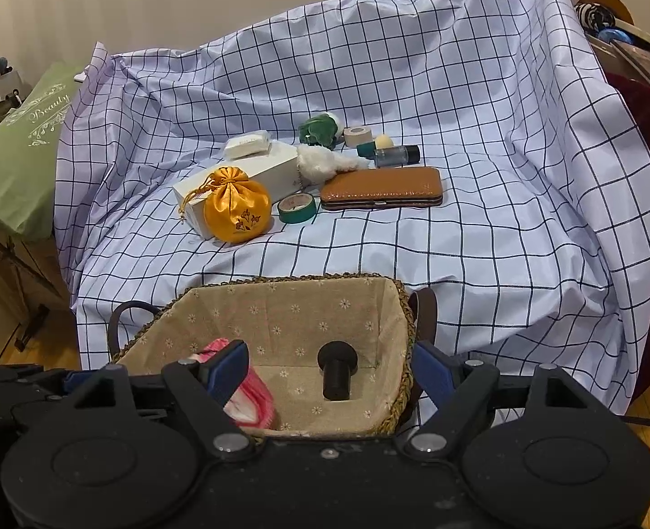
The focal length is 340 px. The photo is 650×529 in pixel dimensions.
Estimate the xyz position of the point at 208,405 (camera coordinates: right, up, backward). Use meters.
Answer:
(-0.026, -0.032, -0.068)

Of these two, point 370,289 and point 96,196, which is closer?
point 370,289

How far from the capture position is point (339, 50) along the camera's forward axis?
0.521m

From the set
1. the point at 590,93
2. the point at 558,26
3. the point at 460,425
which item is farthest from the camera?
the point at 558,26

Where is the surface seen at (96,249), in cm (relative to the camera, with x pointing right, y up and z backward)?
(-37.0, 2.5, -45.8)

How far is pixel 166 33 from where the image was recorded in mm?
553

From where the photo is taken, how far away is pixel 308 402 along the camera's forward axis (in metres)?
0.293

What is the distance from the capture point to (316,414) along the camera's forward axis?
0.280 m

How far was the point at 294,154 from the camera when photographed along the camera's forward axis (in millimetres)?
452

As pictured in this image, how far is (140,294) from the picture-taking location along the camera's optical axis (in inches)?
14.46

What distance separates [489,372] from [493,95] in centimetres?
56.9

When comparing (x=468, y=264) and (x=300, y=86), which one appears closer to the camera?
(x=468, y=264)

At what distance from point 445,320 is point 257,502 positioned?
284 mm

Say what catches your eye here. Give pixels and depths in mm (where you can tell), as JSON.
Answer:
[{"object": "woven basket", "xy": [302, 283], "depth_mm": 325}, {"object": "orange satin pouch", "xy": [235, 209], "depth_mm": 366}, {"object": "pink-and-white striped cloth", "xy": [250, 399]}, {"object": "green plush", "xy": [319, 129], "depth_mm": 537}, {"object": "white fluffy toy", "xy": [319, 162], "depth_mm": 416}, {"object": "black knobbed cylinder", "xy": [337, 372], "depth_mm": 296}]

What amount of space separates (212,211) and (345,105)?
0.361m

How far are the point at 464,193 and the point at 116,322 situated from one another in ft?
1.331

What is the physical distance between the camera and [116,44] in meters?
0.562

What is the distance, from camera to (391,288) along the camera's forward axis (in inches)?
11.39
